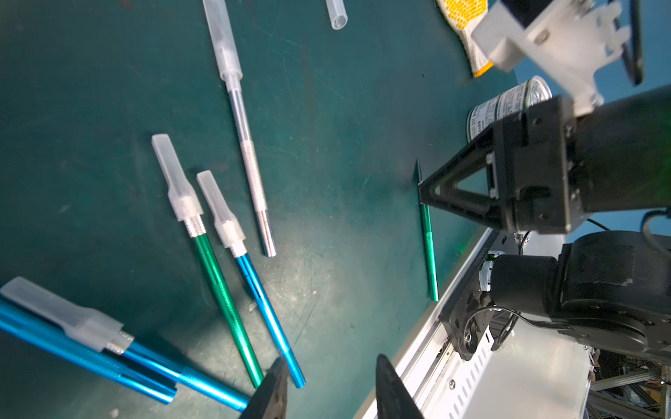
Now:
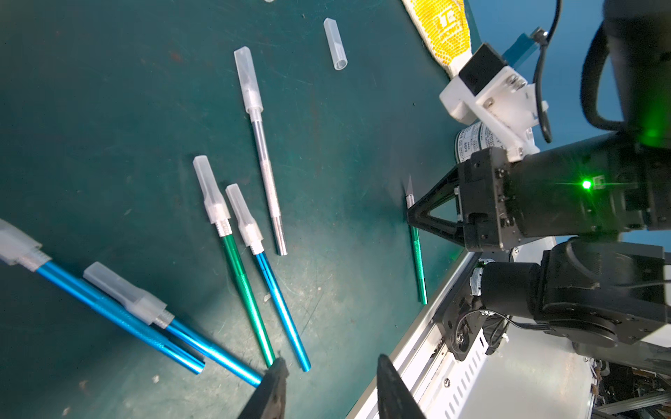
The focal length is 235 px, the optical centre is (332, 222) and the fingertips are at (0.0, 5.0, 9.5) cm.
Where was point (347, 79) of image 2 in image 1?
[347, 42]
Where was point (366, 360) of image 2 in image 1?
[367, 368]
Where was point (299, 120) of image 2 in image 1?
[289, 91]
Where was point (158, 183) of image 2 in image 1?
[105, 171]
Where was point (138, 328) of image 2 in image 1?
[85, 356]
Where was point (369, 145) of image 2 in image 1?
[372, 123]
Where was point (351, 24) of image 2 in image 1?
out of view
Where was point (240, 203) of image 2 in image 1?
[215, 195]
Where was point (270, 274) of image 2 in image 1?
[255, 280]
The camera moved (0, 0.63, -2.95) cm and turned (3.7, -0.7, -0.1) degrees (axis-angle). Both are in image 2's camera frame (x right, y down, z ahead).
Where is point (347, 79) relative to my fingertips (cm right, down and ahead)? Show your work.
In image 1: (347, 42)
Lens distortion: small
Corrected for the turn = (347, 42) rotated by (-3.7, 0.7, 0.1) degrees = (349, 65)
Disparity in y = 65 − 79 = -14 px
Pixels from centre = 65 − 222 = -157 px
Depth = (focal length × move down − pixels from centre × move ahead) ÷ disparity = (235 × 0.63 − (-157) × (-2.95)) ÷ (-14) = (148.05 − 463.15) ÷ (-14) = -315.1 ÷ (-14) = 22.5 cm
Right of the camera ≈ 1.5 cm
Down from the camera ≈ -12.8 cm
Offset = (right, down, depth) − fingertips = (1.5, -12.8, 22.5) − (0.0, 5.0, 9.5) = (1.5, -17.8, 13.0) cm
Is that point where the fingertips would close? no
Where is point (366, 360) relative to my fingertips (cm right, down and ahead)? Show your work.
In image 1: (367, 368)
Lens distortion: small
Corrected for the turn = (367, 368) rotated by (-3.7, 0.7, 0.1) degrees = (371, 390)
Disparity in y = 390 − 360 = 30 px
Pixels from centre = 390 − 222 = 168 px
Depth = (focal length × move down − pixels from centre × move ahead) ÷ disparity = (235 × 0.63 − 168 × (-2.95)) ÷ 30 = (148.05 − (-495.6)) ÷ 30 = 643.65 ÷ 30 = 21.5 cm
Right of the camera ≈ 3.1 cm
Down from the camera ≈ 11.8 cm
Offset = (right, down, depth) − fingertips = (3.1, 11.8, 21.5) − (0.0, 5.0, 9.5) = (3.1, 6.8, 12.0) cm
Is that point where the fingertips would close? no
